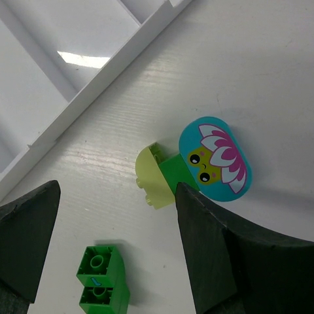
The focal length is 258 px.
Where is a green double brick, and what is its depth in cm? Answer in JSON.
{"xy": [101, 279], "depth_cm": 22.5}
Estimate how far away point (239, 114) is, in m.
0.200
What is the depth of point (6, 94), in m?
0.261
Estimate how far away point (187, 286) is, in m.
0.239
